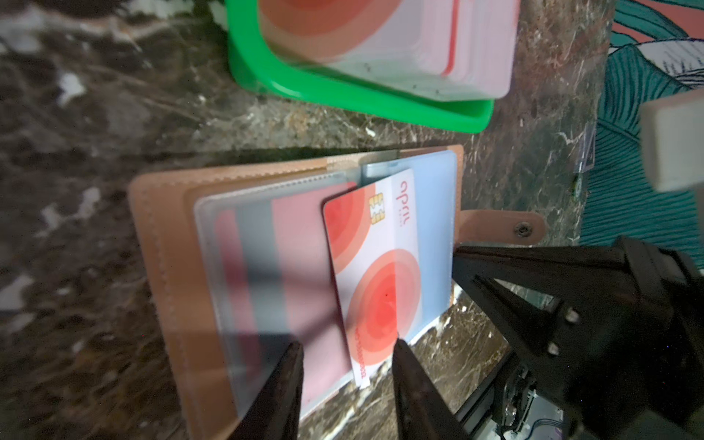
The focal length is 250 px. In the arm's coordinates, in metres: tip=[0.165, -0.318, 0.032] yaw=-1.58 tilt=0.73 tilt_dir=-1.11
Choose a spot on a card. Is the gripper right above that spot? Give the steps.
Card: pixel (375, 275)
Where the gripper would land: (328, 338)
Offset right in the image ≈ 0.023 m
Offset up in the image ≈ 0.021 m
Image right, in the arm's axes = (cos(yaw), sin(yaw)) = (cos(-1.58), sin(-1.58)) = (-0.009, -1.000)
Image up, in the arm's axes = (-sin(yaw), cos(yaw)) = (1.000, -0.009)
Move = offset right * image right + offset up * image up = 0.023 * (-0.009, -1.000) + 0.021 * (1.000, -0.009) = (0.021, -0.023) m
Goal = tip + move = (0.165, -0.318) + (0.021, -0.023) = (0.186, -0.341) m
Distance to move = sqrt(0.021^2 + (-0.023)^2) = 0.031 m
Lined up (within 0.02 m)? 0.031 >= 0.02, so no
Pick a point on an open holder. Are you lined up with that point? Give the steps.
Open holder: pixel (168, 247)
Where the gripper would land: (328, 338)
Offset right in the image ≈ -0.050 m
Offset up in the image ≈ 0.046 m
Image right, in the arm's axes = (cos(yaw), sin(yaw)) = (cos(-1.58), sin(-1.58)) = (-0.009, -1.000)
Image up, in the arm's axes = (-sin(yaw), cos(yaw)) = (1.000, -0.009)
Move = offset right * image right + offset up * image up = -0.050 * (-0.009, -1.000) + 0.046 * (1.000, -0.009) = (0.046, 0.050) m
Goal = tip + move = (0.165, -0.318) + (0.046, 0.050) = (0.211, -0.268) m
Distance to move = sqrt(0.046^2 + 0.050^2) = 0.068 m
Lined up (within 0.02 m)? 0.068 >= 0.02, so no
